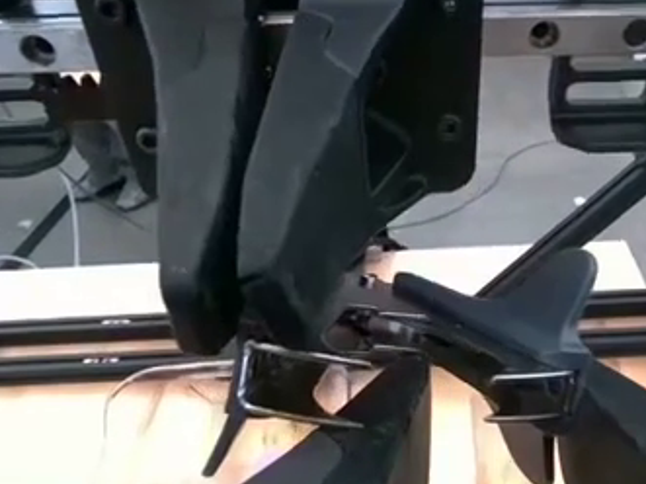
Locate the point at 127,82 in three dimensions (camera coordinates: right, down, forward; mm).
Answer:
(-35, -29, 126)

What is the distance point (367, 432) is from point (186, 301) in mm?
25

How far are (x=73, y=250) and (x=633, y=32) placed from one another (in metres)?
2.694

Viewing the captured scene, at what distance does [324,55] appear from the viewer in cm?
8.7

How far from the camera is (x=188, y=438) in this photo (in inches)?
22.08

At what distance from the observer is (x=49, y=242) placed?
269.7 centimetres

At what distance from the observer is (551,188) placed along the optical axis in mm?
2467

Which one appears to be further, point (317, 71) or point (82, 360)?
point (82, 360)

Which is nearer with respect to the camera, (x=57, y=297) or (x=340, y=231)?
(x=340, y=231)

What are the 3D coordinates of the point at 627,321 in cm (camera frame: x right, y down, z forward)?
(29.2, 7.6, 56.6)

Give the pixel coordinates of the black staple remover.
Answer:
(484, 313)

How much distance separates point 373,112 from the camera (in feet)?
0.396

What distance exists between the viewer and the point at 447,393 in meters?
0.547

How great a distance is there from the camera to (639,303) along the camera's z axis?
0.570m

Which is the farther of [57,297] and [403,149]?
[57,297]

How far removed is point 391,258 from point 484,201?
1819mm

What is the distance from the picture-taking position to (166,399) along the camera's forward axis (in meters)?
0.605

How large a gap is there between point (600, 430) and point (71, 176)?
322.9cm
